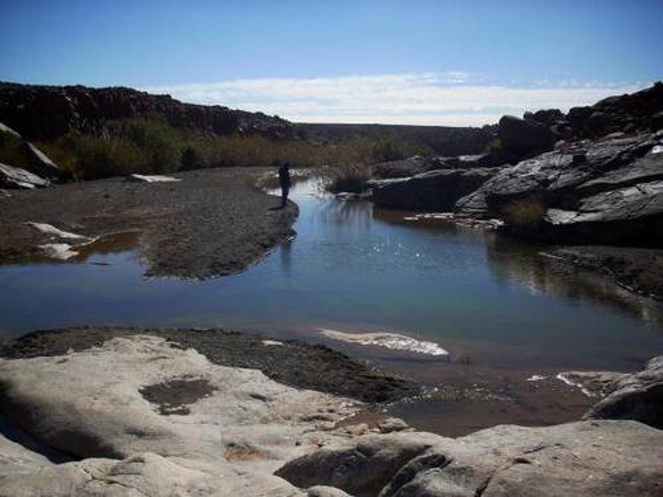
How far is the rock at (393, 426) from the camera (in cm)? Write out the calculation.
Edge pixels: (377, 428), (408, 424)
True size ≈ 32.4 cm
Size in pixels = √((408 - 377)² + (428 - 424)²) = 31 px
Focal length ≈ 690 px
Distance from the camera = focal length · true size / size in pixels = 690 · 32.4 / 31 = 721.2 cm
